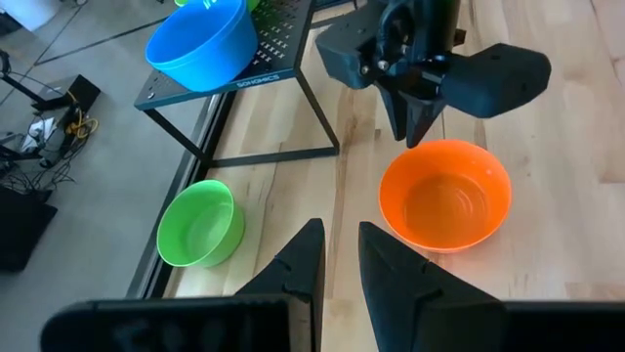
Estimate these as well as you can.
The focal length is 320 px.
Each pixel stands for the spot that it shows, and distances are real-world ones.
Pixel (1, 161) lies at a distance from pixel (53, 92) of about 708 mm.
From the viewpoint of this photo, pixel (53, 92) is 2769 mm away.
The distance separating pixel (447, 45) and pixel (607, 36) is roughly 283 mm.
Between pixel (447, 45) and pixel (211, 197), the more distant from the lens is pixel (211, 197).
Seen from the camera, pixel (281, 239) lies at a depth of 396 mm.
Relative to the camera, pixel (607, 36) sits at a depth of 365 mm.
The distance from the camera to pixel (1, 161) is 2502 mm.
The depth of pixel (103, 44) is 3549 mm.
